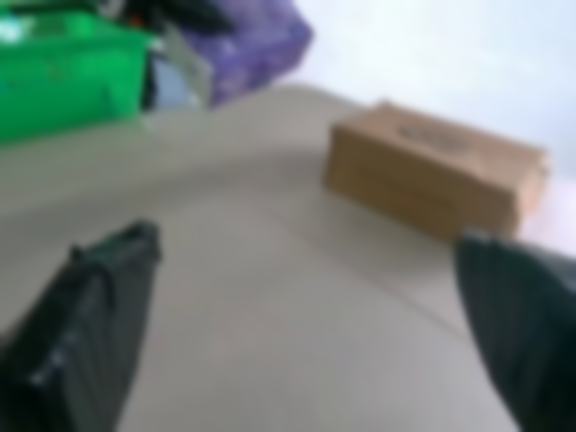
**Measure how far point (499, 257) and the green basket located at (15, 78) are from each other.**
Roughly 59.7cm.

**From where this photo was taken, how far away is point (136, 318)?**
Roughly 8.3cm.

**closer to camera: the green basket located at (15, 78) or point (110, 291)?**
Point (110, 291).

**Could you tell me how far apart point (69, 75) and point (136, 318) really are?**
Roughly 58.4cm.

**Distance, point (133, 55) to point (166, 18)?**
Roughly 26.8cm.

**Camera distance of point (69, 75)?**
Roughly 56.2cm.

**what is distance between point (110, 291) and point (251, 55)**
Roughly 36.3cm.

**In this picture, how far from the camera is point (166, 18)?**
Roughly 36.6cm.

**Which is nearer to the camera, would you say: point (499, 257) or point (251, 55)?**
Point (499, 257).

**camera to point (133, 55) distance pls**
Roughly 60.1cm.

